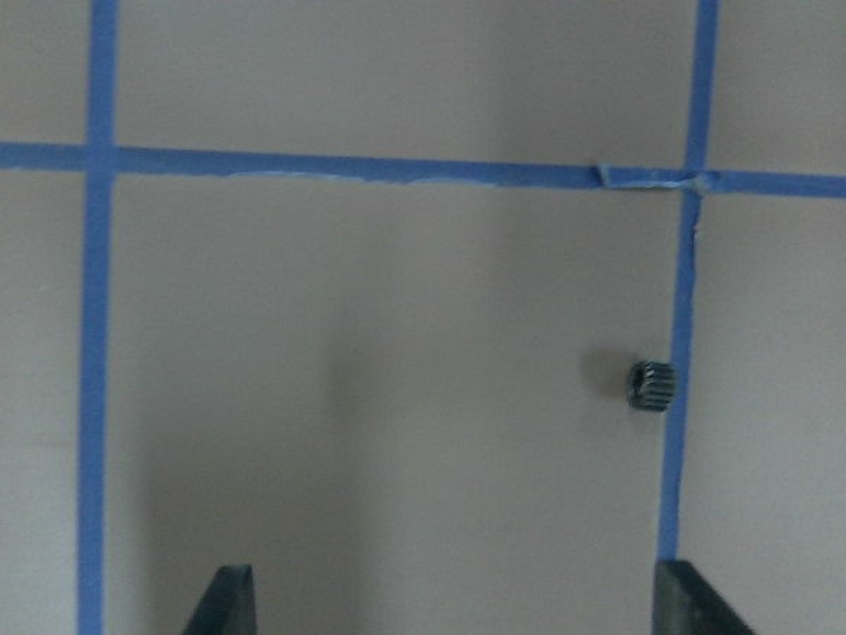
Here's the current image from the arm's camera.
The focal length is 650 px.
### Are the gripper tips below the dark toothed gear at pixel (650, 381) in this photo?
Yes.

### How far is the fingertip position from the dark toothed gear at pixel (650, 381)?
16.3 centimetres.

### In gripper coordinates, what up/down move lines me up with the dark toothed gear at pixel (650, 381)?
Up: 2.5 centimetres.

